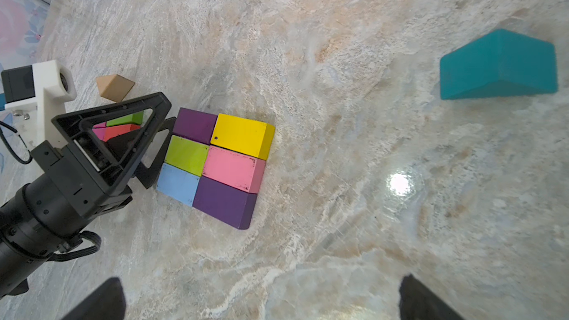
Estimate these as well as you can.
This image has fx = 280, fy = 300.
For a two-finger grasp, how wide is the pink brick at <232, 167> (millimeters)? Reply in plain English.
The real-world width of the pink brick at <232, 167> is close to 29 mm.
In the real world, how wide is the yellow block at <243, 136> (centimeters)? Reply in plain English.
To grasp the yellow block at <243, 136>, the gripper must open about 3.0 cm.
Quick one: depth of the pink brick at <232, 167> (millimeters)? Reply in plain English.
The pink brick at <232, 167> sits 259 mm from the camera.
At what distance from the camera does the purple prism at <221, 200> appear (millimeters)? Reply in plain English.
The purple prism at <221, 200> lies at roughly 257 mm from the camera.
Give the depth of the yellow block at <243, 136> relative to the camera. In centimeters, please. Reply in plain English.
In this image, the depth of the yellow block at <243, 136> is roughly 26.1 cm.
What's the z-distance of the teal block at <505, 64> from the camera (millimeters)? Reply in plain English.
From the viewpoint of this photo, the teal block at <505, 64> is 158 mm away.
